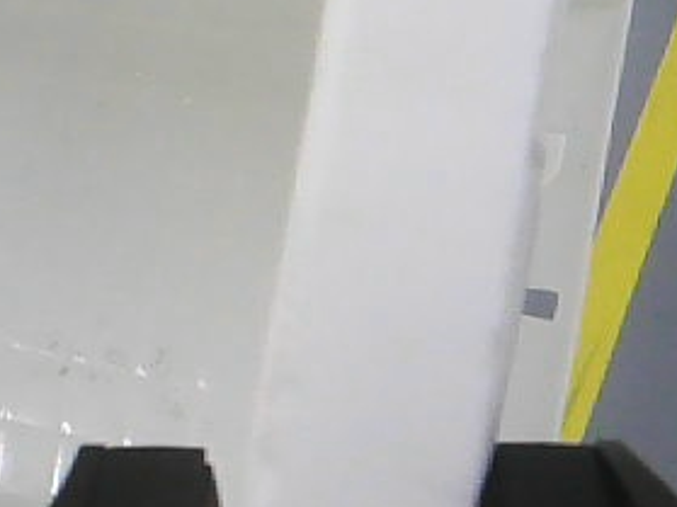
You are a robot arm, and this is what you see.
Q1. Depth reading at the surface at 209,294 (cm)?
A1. 32.4 centimetres.

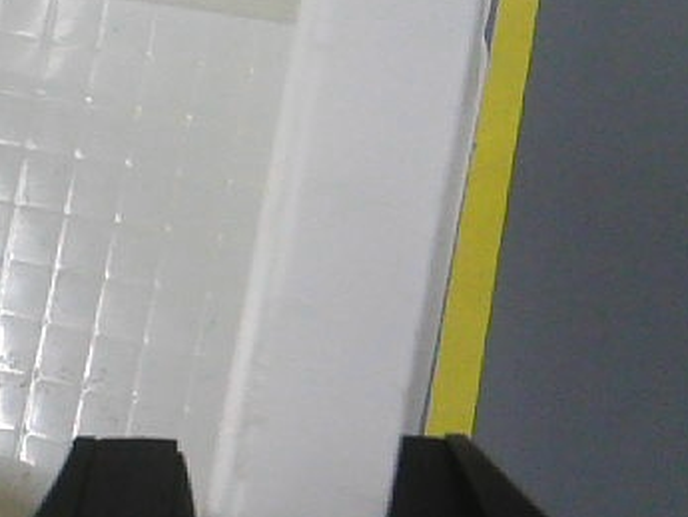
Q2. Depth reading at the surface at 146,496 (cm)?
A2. 9.9 centimetres.

